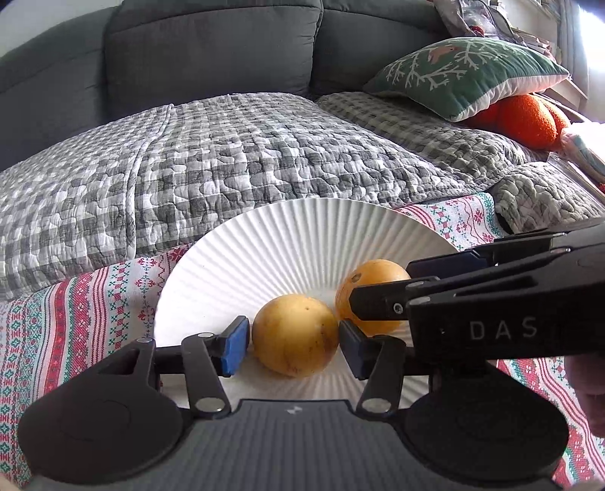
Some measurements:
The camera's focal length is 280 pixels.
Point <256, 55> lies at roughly 55 cm from the camera.
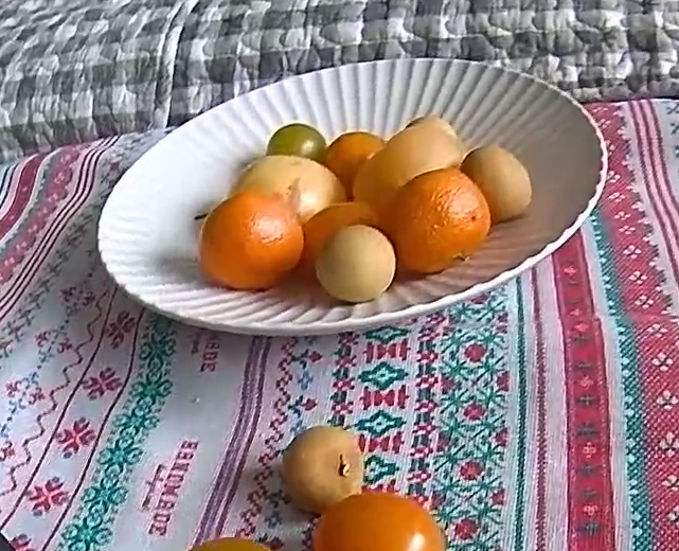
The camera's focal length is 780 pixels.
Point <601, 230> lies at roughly 32 cm from the camera.
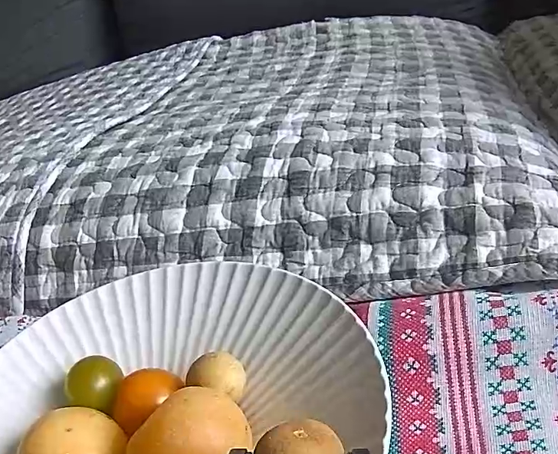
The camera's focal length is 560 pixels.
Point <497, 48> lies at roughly 62 cm from the camera.
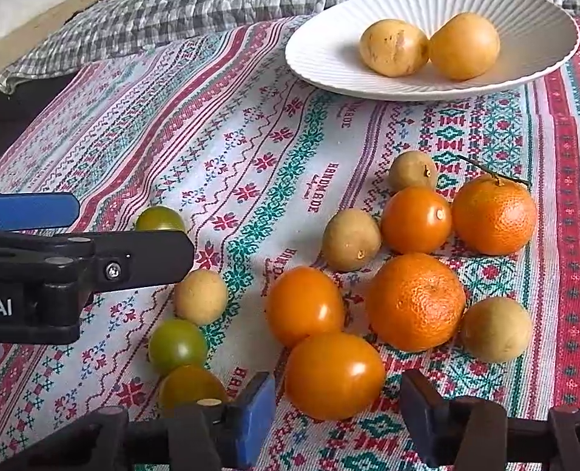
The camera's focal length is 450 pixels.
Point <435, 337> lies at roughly 15 cm from the camera.
